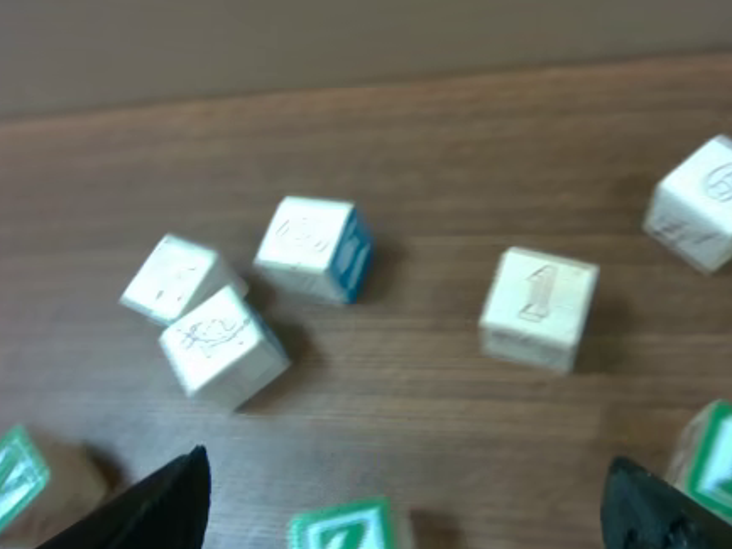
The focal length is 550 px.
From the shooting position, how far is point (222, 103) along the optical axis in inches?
12.22

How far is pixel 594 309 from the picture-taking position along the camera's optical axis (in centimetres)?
20.0

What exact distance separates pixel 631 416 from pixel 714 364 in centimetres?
3.5

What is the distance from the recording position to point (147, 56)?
293mm

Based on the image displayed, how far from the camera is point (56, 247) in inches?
11.38

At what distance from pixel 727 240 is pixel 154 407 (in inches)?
8.84

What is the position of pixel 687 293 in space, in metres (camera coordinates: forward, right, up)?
(0.194, 0.119, -0.007)

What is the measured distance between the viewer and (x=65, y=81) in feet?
1.044

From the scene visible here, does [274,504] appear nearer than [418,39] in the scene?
Yes

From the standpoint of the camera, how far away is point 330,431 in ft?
0.671

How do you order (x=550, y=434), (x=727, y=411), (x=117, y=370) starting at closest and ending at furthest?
(x=727, y=411)
(x=550, y=434)
(x=117, y=370)

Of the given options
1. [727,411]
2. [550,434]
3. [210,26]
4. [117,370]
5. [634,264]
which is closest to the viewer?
[727,411]

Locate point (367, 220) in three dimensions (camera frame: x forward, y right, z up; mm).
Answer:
(247, 1, 24)

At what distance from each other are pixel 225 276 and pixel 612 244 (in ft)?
0.510

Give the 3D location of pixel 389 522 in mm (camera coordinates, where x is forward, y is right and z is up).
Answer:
(156, 7, -71)

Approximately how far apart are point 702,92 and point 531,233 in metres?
0.105

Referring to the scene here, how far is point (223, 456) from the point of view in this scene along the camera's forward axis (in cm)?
21.1

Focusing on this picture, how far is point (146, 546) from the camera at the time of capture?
74 millimetres

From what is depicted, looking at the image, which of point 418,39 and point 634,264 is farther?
point 418,39

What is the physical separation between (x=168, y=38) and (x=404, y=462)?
0.233 meters

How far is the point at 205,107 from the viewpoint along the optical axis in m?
0.313

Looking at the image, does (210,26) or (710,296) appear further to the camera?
(210,26)

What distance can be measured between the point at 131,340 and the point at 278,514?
0.106 m
